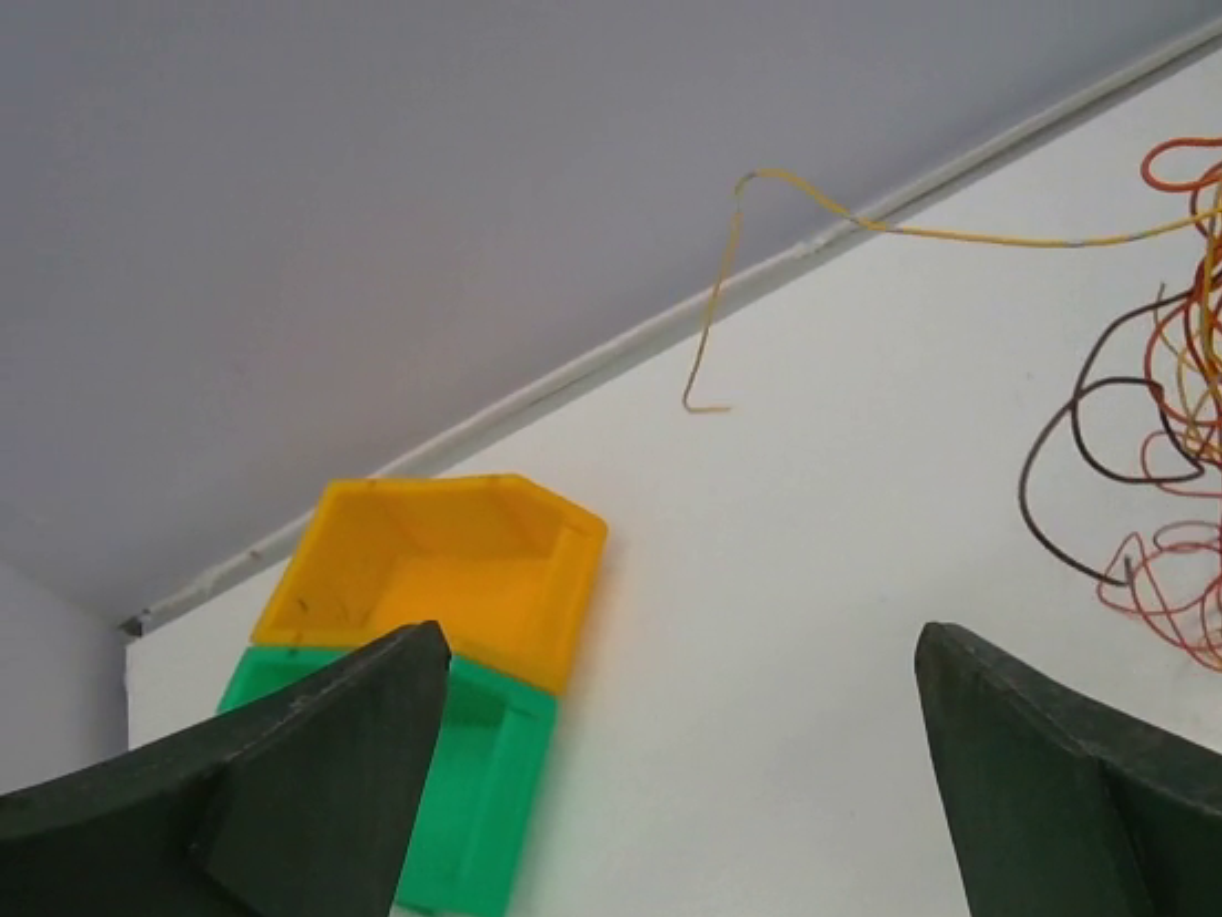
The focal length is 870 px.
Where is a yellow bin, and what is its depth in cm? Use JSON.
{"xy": [483, 554], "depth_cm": 59.0}
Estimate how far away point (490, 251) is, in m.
0.606
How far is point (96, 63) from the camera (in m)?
0.440
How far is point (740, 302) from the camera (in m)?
0.688
